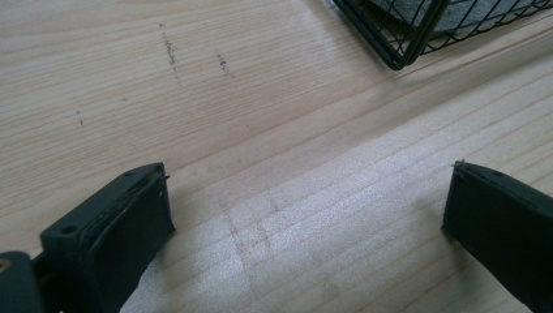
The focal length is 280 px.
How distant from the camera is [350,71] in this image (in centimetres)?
13.0

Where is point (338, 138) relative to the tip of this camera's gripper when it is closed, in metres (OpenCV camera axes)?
(0.015, -0.015, 0.000)

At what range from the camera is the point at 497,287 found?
88mm

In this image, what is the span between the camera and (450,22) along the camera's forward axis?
130 mm

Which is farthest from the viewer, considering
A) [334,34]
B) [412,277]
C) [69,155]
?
[334,34]

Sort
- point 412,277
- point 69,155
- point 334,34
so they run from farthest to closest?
point 334,34, point 69,155, point 412,277

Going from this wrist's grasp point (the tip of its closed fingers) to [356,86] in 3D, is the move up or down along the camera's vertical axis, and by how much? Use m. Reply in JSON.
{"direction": "up", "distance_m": 0.039}

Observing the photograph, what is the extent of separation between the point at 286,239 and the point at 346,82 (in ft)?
0.242

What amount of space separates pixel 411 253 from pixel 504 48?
0.113 meters

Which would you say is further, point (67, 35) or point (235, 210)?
point (67, 35)

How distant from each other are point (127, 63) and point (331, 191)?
112 mm

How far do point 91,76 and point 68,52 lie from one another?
2.2 centimetres

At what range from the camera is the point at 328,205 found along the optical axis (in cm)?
10.1

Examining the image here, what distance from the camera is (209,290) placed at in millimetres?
89

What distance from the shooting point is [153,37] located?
0.466 feet

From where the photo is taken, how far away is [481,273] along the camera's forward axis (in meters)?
0.090

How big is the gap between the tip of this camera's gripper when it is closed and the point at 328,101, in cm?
3.5

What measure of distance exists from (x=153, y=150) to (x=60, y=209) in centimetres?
3.8

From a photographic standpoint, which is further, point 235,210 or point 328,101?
point 328,101

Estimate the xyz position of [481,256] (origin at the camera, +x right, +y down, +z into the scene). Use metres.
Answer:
(0.054, 0.026, 0.074)

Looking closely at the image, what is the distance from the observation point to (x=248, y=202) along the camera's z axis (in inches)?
4.03

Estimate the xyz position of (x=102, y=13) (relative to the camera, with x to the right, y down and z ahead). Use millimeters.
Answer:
(-93, -77, 150)

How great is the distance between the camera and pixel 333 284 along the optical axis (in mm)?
90

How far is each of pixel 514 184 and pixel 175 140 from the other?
0.110 meters

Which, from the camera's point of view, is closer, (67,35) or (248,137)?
(248,137)

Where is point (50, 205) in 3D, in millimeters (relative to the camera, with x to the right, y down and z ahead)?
(-83, 18, 103)

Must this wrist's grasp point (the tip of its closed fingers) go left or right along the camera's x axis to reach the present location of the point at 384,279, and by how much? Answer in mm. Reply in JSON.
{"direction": "right", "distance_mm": 25}
